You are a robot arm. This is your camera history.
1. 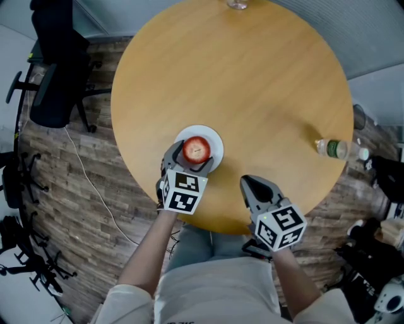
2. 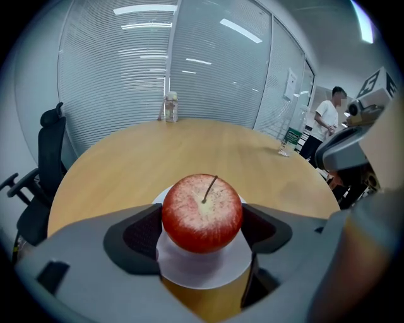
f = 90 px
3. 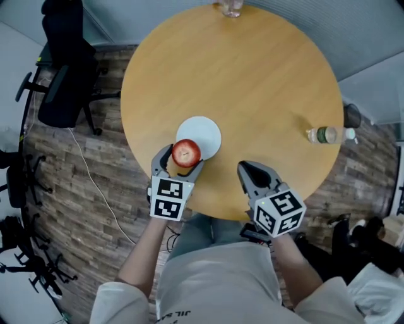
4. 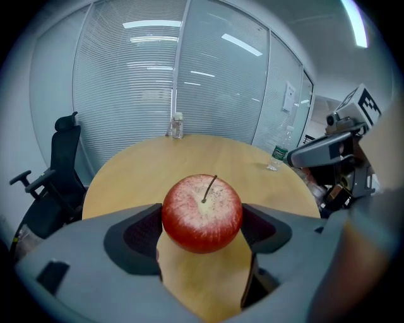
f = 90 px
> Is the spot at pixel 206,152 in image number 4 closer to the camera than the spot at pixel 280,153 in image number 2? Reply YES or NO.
NO.
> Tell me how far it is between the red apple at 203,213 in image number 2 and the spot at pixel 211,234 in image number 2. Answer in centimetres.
1.9 centimeters.
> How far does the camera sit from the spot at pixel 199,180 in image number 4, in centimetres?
7.8 centimeters.
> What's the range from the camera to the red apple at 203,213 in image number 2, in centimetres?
7.4 centimeters.
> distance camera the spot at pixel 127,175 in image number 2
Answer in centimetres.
15.9 centimeters.
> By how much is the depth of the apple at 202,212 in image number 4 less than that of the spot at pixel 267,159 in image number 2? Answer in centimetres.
22.4 centimeters.
